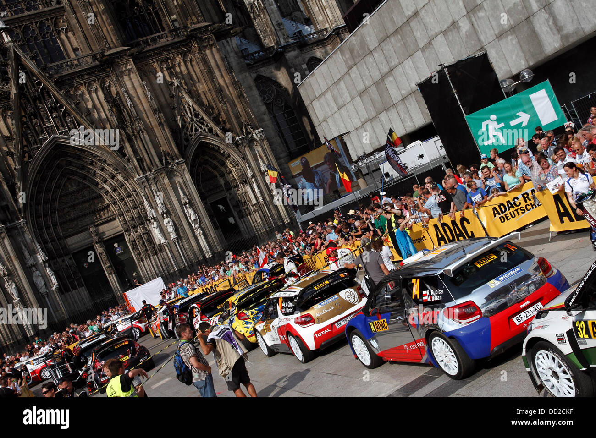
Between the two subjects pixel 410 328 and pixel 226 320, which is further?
pixel 226 320

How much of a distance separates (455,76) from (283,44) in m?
26.2

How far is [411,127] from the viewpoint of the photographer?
114 ft

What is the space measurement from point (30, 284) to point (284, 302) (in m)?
27.1

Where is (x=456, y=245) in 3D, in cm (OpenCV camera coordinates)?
(245, 41, 856)

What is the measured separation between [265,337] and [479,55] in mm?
14889

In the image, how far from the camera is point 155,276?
123 ft

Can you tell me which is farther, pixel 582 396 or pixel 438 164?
pixel 438 164

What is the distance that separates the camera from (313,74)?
4159cm

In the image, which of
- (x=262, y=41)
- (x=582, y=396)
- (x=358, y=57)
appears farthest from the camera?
(x=262, y=41)

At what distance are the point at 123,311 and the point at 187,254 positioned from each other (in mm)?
5431

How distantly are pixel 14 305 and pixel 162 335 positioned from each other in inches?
524

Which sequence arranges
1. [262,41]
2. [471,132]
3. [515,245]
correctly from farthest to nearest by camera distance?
[262,41] > [471,132] > [515,245]

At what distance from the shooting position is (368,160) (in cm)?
3819

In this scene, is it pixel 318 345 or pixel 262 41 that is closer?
pixel 318 345

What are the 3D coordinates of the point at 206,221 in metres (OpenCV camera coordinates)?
(-6.17, 0.17, 37.53)

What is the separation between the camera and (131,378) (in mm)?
8719

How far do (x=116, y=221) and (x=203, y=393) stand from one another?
106ft

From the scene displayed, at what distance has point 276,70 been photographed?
4534 centimetres

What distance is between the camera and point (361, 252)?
16.0 metres

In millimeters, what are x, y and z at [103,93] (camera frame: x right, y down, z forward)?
(-12732, -8253, 36469)

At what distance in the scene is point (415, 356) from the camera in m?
8.19

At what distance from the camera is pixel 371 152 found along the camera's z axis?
40.2 m
